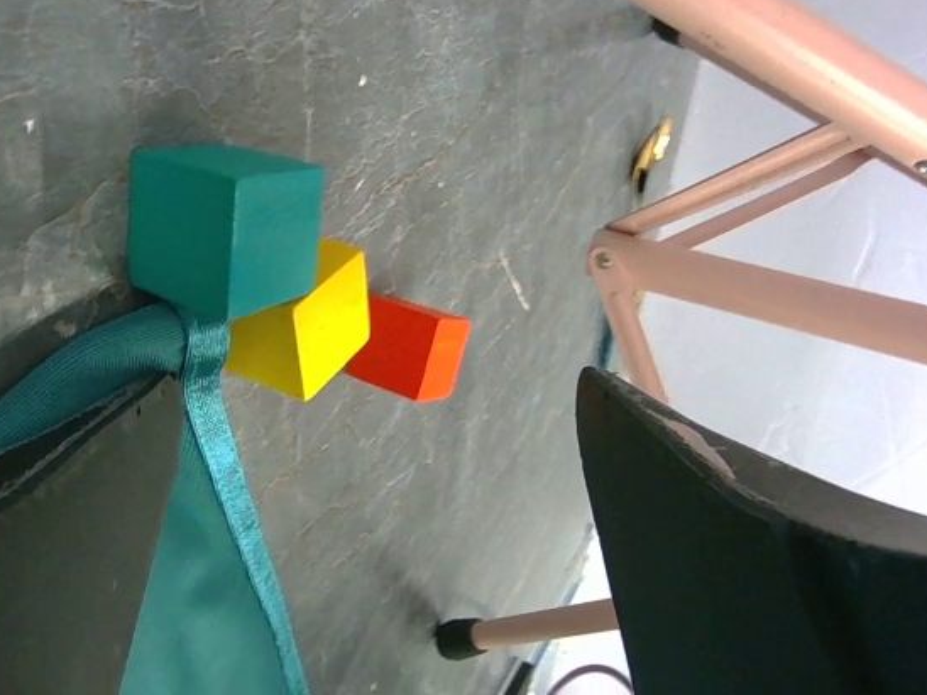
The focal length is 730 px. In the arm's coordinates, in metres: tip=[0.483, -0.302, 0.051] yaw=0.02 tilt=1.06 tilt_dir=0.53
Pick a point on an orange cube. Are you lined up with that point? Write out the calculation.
Orange cube: pixel (408, 361)
Where the gripper would land, going straight down: (321, 365)
Gap right in the image ≈ 0.050 m
Gap up in the image ≈ -0.027 m
Image right, in the arm's axes = (cos(yaw), sin(yaw)) = (cos(0.02), sin(0.02)) = (1.000, 0.020)
Image up, in the arm's axes = (-sin(yaw), cos(yaw)) = (-0.020, 1.000)
Move = gap right * image right + gap up * image up = 0.050 * (1.000, 0.020) + (-0.027) * (-0.020, 1.000) = (0.051, -0.026) m
Goal = tip + move = (0.483, -0.302) + (0.051, -0.026) = (0.534, -0.328) m
Distance to move = sqrt(0.051^2 + (-0.026)^2) = 0.057 m
Lined up (within 0.02 m)? 0.057 >= 0.02, so no
